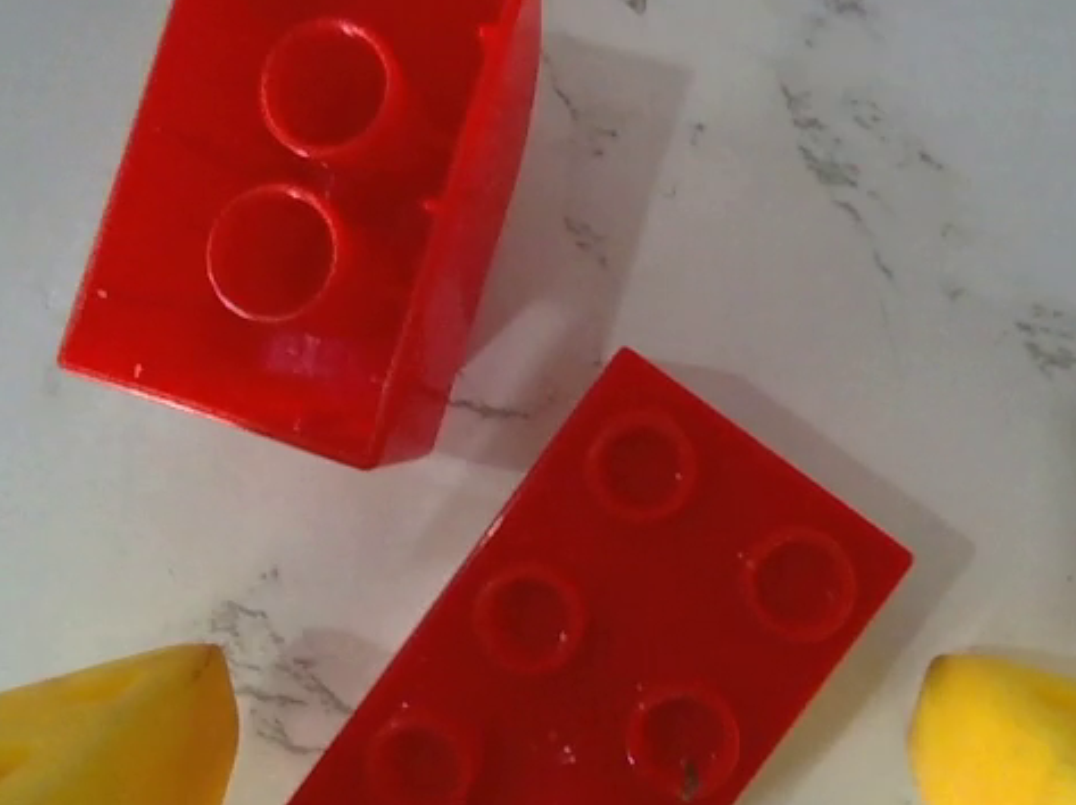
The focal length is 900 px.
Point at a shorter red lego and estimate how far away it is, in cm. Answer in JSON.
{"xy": [317, 164], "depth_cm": 8.3}
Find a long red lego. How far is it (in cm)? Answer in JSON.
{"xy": [599, 665], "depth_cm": 7.6}
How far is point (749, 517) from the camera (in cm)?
7.6
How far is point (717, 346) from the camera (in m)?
0.098
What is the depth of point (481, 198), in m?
0.084
